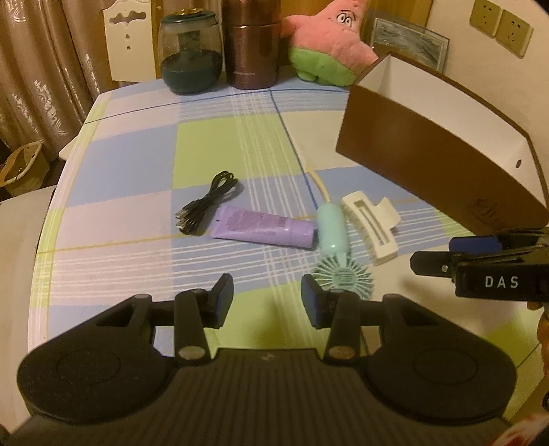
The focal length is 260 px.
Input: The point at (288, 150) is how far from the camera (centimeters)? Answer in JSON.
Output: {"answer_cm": 36.6}
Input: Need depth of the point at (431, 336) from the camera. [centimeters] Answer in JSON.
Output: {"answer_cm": 5.8}
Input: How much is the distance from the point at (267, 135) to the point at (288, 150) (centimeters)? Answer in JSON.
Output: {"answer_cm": 4.6}
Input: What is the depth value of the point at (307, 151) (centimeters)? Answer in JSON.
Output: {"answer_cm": 36.6}
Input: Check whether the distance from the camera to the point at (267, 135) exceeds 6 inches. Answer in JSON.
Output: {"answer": true}
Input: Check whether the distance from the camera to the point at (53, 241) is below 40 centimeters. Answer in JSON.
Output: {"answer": true}
